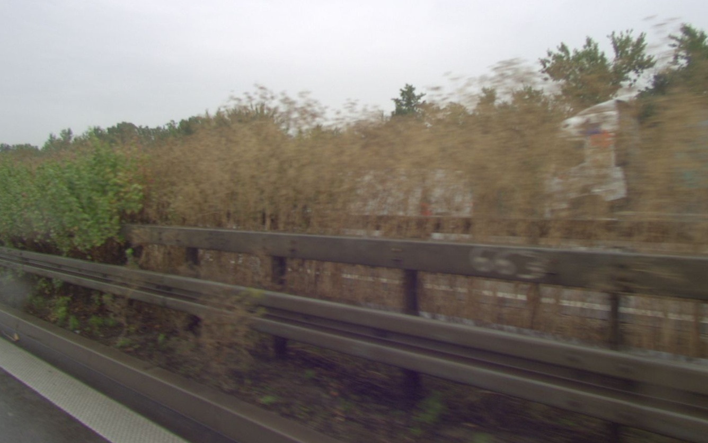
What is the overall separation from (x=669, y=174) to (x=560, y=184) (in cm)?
61

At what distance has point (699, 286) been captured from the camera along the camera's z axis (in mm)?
2320

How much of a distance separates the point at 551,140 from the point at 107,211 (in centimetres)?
476

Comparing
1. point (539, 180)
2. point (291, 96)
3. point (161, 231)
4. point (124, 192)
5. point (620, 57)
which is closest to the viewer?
point (539, 180)

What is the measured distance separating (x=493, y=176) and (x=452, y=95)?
3.20 feet

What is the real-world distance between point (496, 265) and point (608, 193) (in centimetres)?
77

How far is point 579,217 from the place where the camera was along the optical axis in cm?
325

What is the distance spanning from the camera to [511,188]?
3.44 metres

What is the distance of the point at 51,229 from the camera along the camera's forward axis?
20.2 feet

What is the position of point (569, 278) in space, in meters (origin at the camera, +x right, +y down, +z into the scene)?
(1.09, 0.28, 2.69)

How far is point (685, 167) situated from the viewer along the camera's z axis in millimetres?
2819

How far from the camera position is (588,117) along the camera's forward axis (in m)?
3.43

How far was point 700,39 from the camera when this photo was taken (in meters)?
2.92

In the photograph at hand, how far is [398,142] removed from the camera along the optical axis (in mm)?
3711

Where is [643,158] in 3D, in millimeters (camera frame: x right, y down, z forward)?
(1607, -340, 2909)

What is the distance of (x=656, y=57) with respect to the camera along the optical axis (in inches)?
120

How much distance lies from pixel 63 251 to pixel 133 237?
227 cm

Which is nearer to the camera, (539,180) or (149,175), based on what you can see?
(539,180)

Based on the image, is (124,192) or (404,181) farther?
(124,192)

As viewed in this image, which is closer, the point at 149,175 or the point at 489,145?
the point at 489,145

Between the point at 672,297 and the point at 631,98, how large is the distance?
136 centimetres

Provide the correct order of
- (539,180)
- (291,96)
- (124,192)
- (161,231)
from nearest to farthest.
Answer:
(539,180) → (291,96) → (161,231) → (124,192)

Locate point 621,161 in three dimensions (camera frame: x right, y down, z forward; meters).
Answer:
(1.61, -0.35, 3.14)
